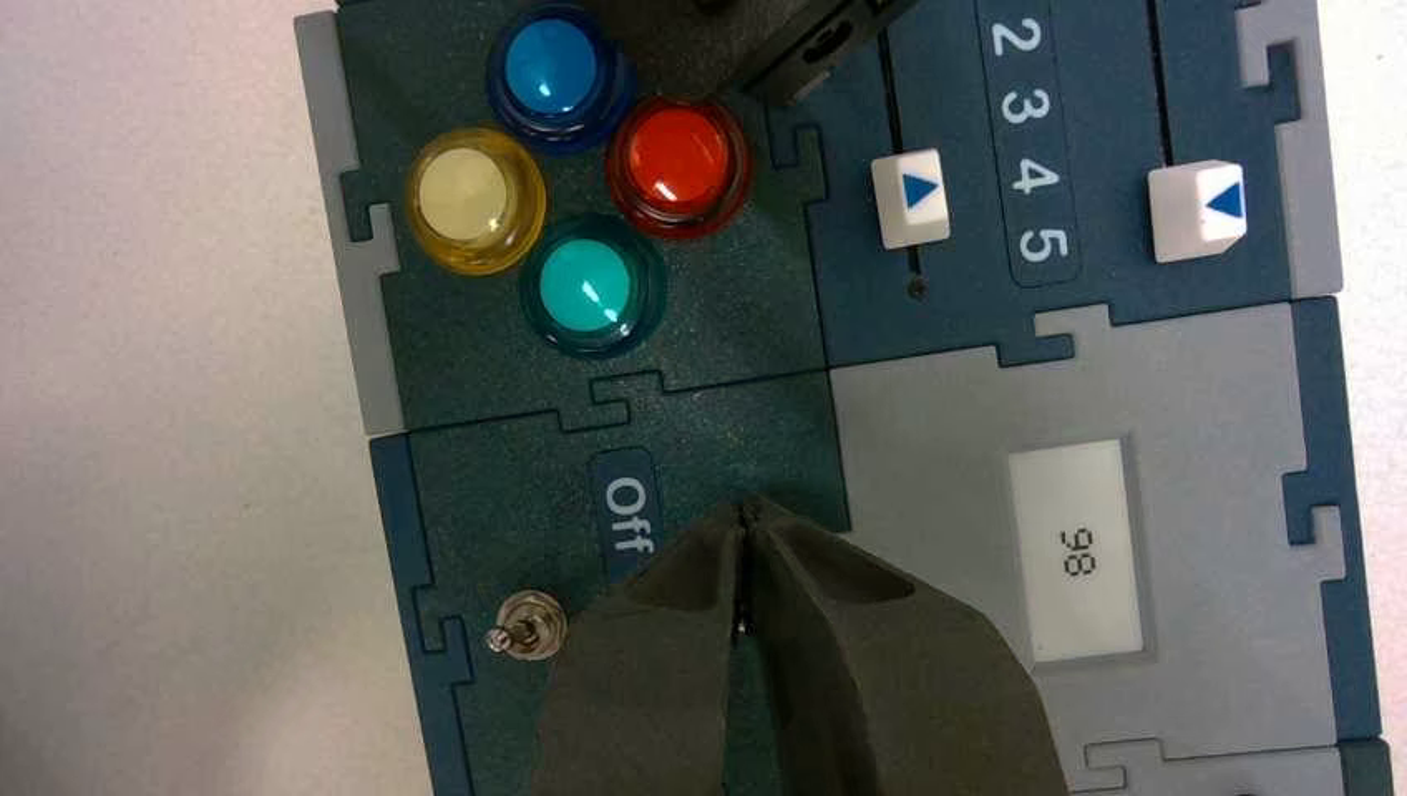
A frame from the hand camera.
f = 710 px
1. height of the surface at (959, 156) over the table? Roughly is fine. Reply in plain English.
Its height is 9cm.
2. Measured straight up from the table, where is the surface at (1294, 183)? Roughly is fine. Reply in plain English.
Its height is 9cm.
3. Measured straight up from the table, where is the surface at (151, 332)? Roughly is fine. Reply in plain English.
Its height is 0cm.
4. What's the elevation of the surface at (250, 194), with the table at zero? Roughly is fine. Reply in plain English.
It's 0cm up.
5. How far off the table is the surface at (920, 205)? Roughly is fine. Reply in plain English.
Its height is 10cm.
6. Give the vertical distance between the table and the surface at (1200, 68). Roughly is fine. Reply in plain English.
It's 9cm up.
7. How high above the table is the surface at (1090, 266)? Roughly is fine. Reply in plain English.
It's 9cm up.
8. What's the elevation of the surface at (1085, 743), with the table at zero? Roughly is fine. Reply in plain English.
Its height is 9cm.
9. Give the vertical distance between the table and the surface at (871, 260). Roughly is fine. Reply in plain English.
Its height is 9cm.
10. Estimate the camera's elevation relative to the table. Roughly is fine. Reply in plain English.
It's 24cm up.
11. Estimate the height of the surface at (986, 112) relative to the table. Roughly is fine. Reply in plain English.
Its height is 9cm.
